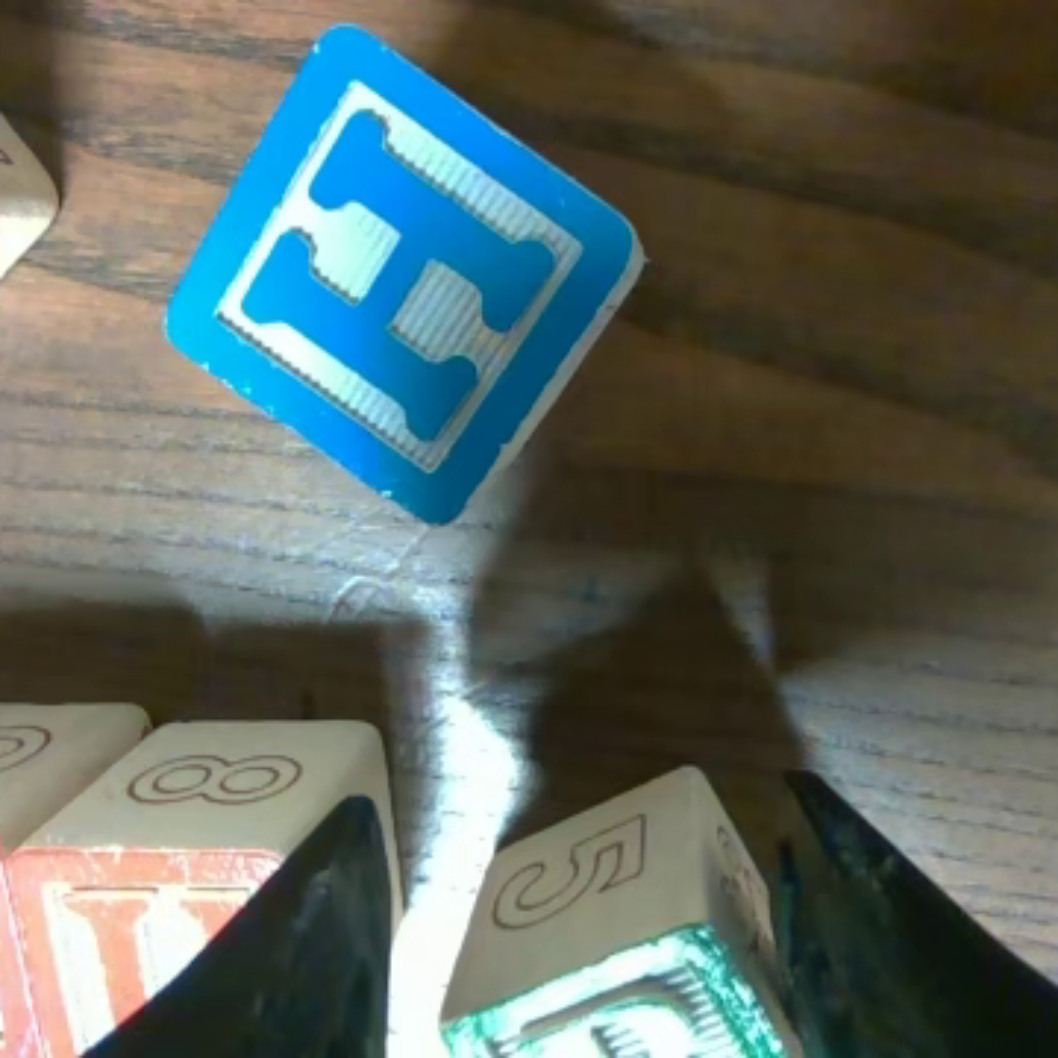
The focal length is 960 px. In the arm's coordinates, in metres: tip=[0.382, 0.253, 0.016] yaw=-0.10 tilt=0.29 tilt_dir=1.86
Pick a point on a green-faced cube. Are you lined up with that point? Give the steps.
Green-faced cube: pixel (615, 944)
Where the gripper would land: (556, 874)
Offset right in the image ≈ 0.007 m
Offset up in the image ≈ -0.001 m
Image right, in the arm's axes = (cos(yaw), sin(yaw)) = (cos(-0.10), sin(-0.10)) = (0.995, -0.100)
Image up, in the arm's axes = (-sin(yaw), cos(yaw)) = (0.100, 0.995)
Move = offset right × image right + offset up × image up = 0.007 × (0.995, -0.100) + (-0.001) × (0.100, 0.995) = (0.007, -0.002) m
Goal = tip + move = (0.382, 0.253) + (0.007, -0.002) = (0.389, 0.251) m
Distance to move = √(0.007² + (-0.002)²) = 0.007 m
Lined up (within 0.02 m)? 0.007 < 0.02, so yes
